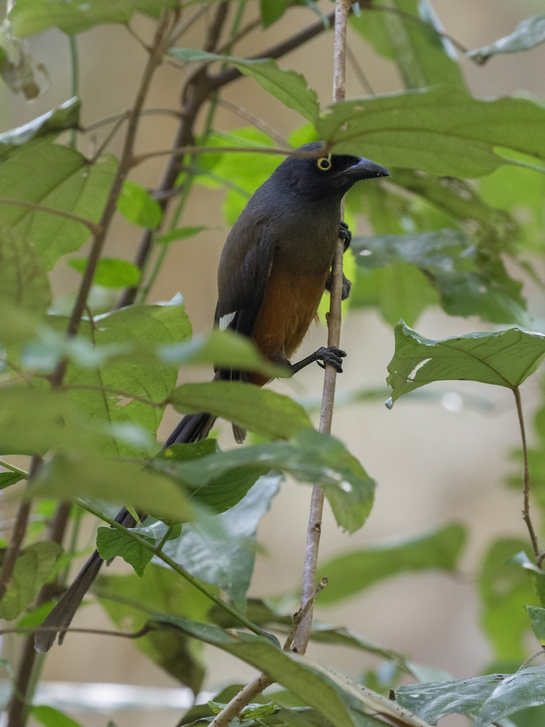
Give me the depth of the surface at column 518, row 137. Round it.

41 centimeters

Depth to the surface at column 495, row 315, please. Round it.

62 centimeters

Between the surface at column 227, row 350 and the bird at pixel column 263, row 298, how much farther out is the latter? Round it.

35 centimeters

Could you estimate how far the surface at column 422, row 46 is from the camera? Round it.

70 centimeters

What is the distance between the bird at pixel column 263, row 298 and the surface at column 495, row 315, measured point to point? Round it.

15 centimeters

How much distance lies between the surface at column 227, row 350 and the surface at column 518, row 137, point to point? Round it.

14 centimeters

